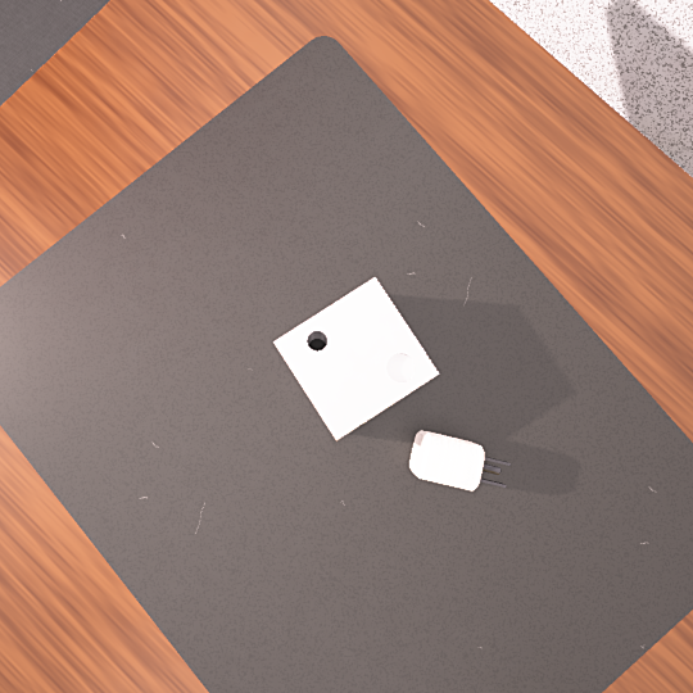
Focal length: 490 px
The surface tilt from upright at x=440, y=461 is 90 deg.
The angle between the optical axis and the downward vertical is 6 deg.
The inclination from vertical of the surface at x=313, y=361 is 90 deg.
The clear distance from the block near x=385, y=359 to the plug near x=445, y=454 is 0.028 meters.
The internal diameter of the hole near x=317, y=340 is 0.011 meters.
